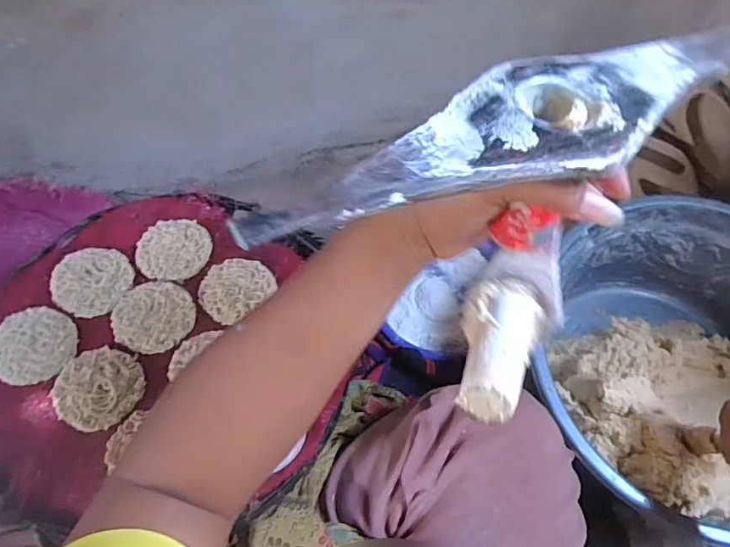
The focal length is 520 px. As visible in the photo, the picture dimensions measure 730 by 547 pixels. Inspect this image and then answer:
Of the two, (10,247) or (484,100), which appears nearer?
(484,100)

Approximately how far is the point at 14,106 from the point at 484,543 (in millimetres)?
726

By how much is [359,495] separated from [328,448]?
6.9 centimetres

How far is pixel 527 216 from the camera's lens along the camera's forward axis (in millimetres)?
247

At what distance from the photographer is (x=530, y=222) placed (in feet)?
0.818

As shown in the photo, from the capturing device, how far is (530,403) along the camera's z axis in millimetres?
491

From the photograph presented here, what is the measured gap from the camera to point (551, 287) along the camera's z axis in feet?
1.064

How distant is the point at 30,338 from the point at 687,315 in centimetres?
85.4

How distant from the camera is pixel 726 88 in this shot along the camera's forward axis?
0.872 meters

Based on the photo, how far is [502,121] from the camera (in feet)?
0.686

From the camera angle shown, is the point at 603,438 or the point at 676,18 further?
the point at 676,18

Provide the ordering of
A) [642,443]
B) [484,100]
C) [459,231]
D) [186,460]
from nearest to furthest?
[484,100], [459,231], [186,460], [642,443]

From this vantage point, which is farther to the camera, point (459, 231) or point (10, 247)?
point (10, 247)

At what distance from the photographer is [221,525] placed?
28.7 cm

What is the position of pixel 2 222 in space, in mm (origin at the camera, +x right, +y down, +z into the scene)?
(-513, -68, 793)

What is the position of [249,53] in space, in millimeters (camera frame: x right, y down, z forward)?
(-148, -285, 720)

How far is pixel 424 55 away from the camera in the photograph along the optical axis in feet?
2.583

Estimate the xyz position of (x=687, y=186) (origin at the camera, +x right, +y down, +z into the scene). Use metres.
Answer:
(0.539, -0.142, 0.839)

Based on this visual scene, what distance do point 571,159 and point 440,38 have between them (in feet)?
2.132

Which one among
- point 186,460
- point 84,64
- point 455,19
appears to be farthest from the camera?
point 455,19

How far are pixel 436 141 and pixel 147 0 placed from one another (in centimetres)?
57.4

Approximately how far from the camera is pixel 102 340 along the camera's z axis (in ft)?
1.726

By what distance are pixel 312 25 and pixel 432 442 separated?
546 millimetres
